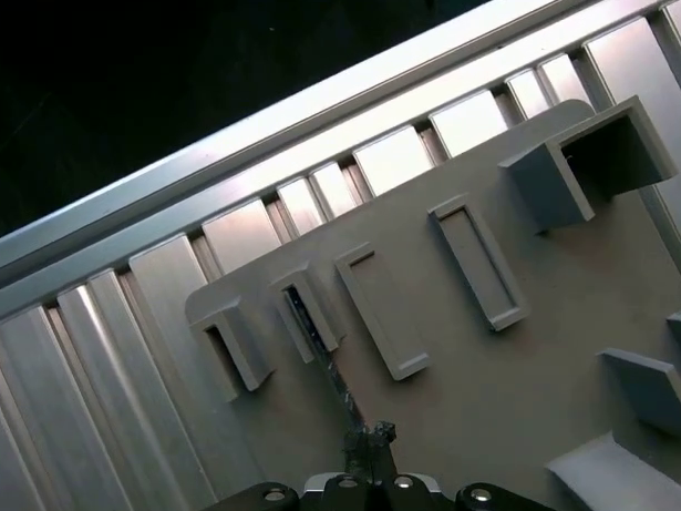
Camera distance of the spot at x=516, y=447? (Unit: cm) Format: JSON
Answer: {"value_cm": 19.5}
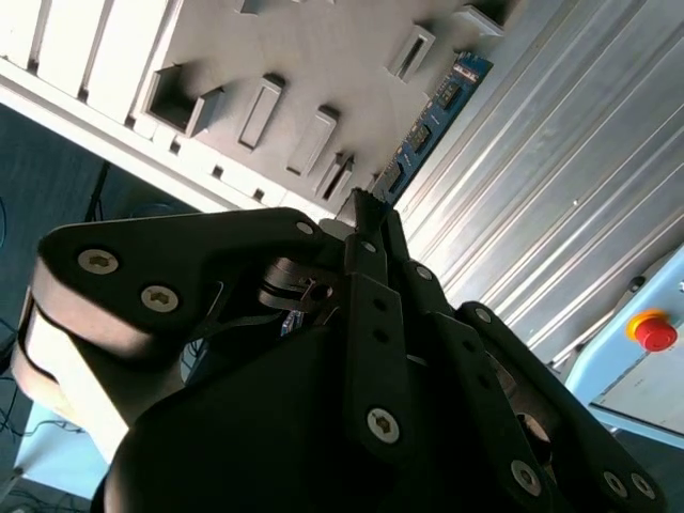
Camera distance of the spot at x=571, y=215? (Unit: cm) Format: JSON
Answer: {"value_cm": 36.9}
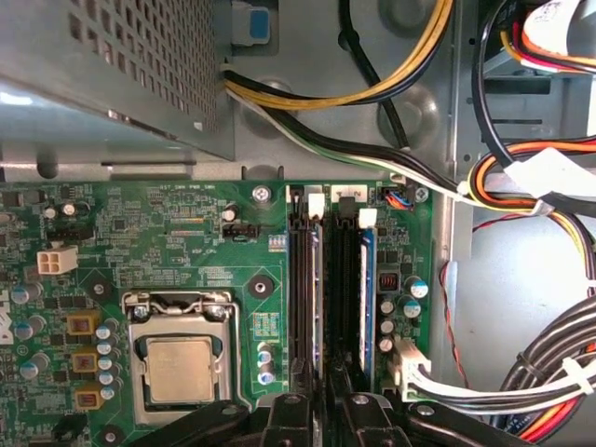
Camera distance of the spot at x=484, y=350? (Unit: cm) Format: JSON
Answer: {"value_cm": 19.9}
